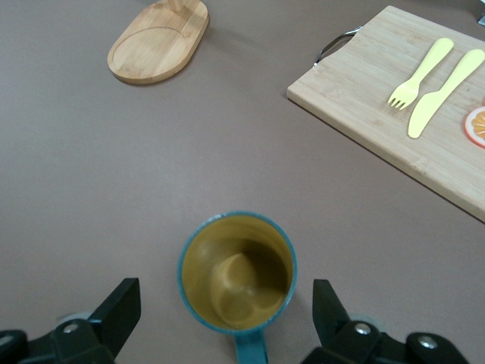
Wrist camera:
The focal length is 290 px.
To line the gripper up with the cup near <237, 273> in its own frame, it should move 0.3 centimeters to the right and 3.7 centimeters down.
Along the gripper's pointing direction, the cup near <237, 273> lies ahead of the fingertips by 12.6 centimeters.
